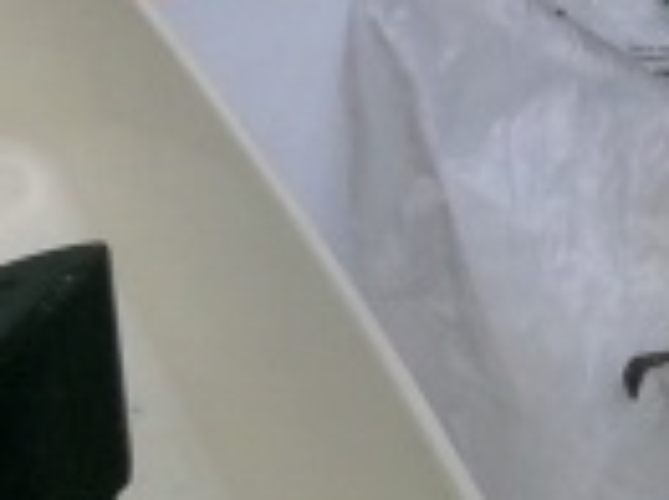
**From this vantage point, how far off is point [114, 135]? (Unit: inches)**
That's 11.0 inches.

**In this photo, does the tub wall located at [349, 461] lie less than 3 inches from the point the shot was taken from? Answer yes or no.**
no

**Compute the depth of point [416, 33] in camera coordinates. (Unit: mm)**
I'd estimate 390 millimeters.

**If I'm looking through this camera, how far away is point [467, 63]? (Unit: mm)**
It's about 382 millimeters away.

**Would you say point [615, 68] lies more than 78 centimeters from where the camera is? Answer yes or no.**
no

